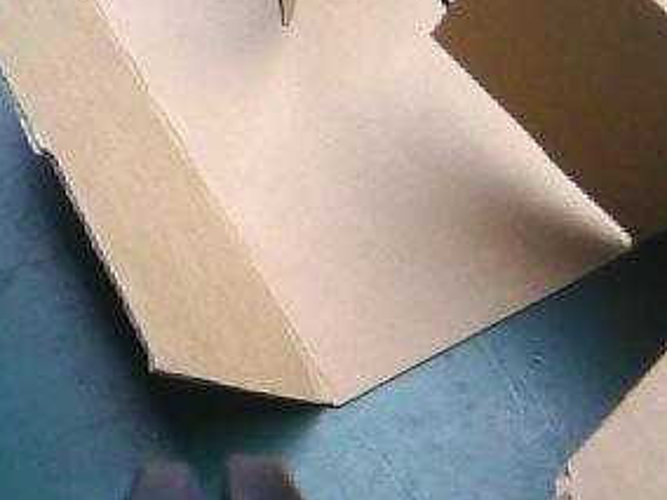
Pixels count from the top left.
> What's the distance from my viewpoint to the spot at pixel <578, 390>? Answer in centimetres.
about 35 cm
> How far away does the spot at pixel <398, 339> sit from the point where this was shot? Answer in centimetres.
about 35 cm
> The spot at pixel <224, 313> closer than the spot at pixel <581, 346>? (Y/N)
Y
